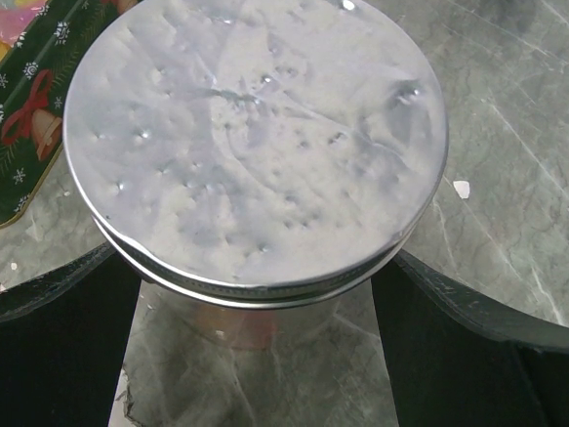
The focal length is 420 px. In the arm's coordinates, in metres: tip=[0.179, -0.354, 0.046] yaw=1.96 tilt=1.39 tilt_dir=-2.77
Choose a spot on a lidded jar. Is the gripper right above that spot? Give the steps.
Lidded jar: pixel (254, 134)
Spot straight below the gripper: (258, 244)
Error right in the picture ≈ -0.006 m
Error up in the picture ≈ -0.003 m
Picture right, in the arm's axes = (cos(yaw), sin(yaw)) = (cos(1.96), sin(1.96)) = (-0.379, 0.925)
Picture up, in the arm's axes = (-sin(yaw), cos(yaw)) = (-0.925, -0.379)
Move = error right · picture right + error up · picture up = -0.006 · (-0.379, 0.925) + (-0.003) · (-0.925, -0.379) = (0.005, -0.004) m
Goal = tip + move = (0.179, -0.354) + (0.005, -0.004) = (0.184, -0.358) m
Length of the move = √(0.005² + (-0.004)²) = 0.006 m
Lined up (within 0.02 m)? 0.006 < 0.02, so yes
